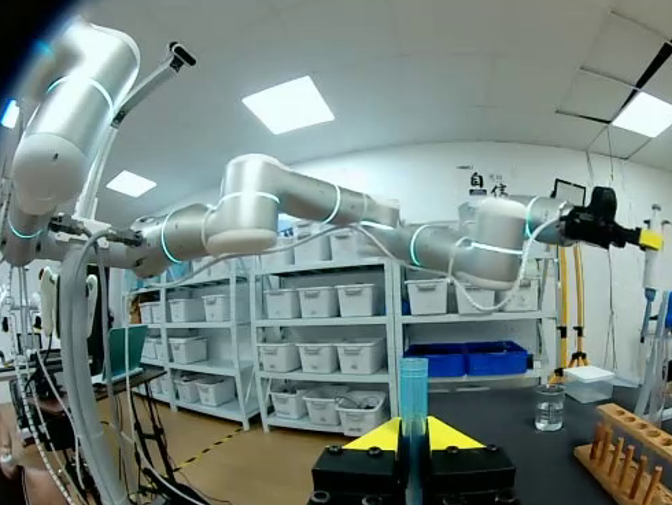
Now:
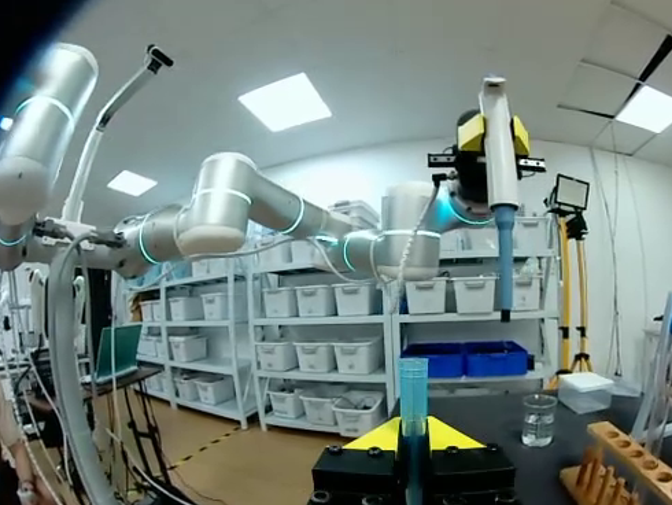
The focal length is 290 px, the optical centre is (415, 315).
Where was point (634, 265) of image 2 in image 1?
[629, 266]
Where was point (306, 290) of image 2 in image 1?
[309, 291]
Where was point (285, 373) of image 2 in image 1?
[287, 374]
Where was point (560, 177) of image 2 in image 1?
[558, 182]
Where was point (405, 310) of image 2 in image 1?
[407, 311]
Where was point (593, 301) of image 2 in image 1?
[589, 301]
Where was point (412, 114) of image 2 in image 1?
[413, 118]
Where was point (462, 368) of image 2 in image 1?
[464, 367]
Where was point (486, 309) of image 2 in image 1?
[486, 309]
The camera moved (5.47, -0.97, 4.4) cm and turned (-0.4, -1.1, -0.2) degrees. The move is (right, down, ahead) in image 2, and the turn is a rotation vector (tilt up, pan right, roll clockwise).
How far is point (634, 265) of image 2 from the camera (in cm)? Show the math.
Match in image 1: (629, 266)
Lens distortion: too large to triangulate
Estimated depth ≈ 221.5 cm
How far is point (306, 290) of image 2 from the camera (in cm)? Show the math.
Match in image 1: (309, 291)
Lens distortion: small
Without the rotation = (309, 291) rotated by (0.4, 1.1, 0.2) degrees = (315, 289)
Shift in x = 315 - 306 = 9 px, too small to triangulate
Estimated depth ≈ 207.3 cm
